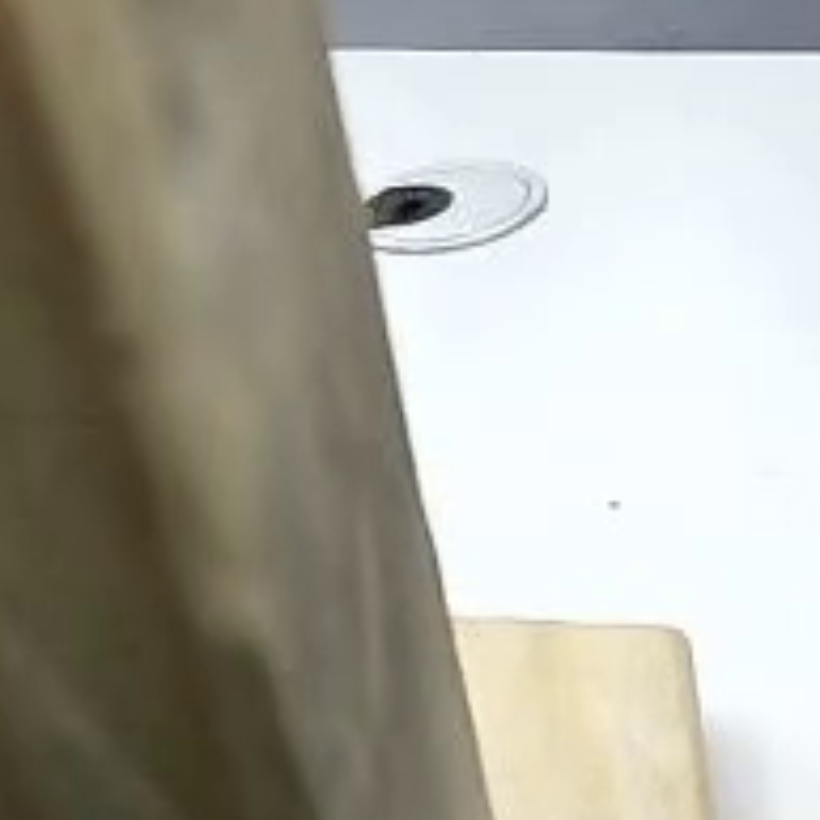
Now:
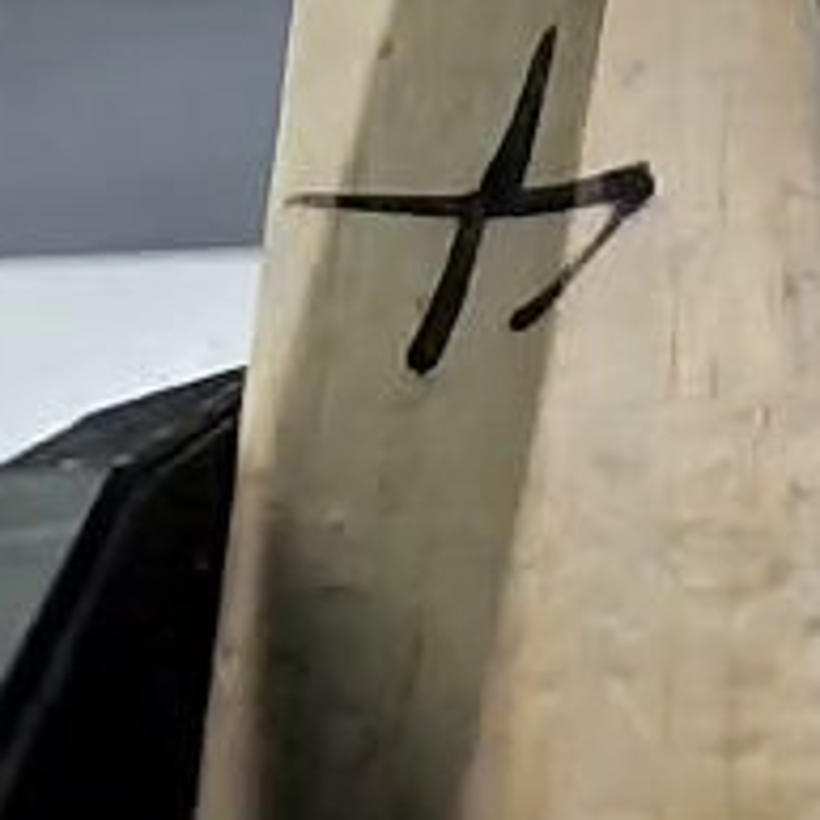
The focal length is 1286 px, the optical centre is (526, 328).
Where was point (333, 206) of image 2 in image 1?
moved
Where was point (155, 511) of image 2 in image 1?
on the gripper
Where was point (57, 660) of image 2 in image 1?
on the gripper
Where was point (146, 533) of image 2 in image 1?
on the gripper
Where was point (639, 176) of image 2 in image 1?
out of view
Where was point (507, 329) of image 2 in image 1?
out of view
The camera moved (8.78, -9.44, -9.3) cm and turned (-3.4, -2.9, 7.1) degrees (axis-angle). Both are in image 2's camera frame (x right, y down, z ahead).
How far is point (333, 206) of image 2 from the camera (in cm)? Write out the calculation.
Match in image 1: it moved, so can't triangulate
Estimated depth ≈ 9.7 cm
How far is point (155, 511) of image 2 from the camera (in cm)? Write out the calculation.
Match in image 1: it moves with the camera, so can't triangulate
Estimated depth ≈ 7.7 cm
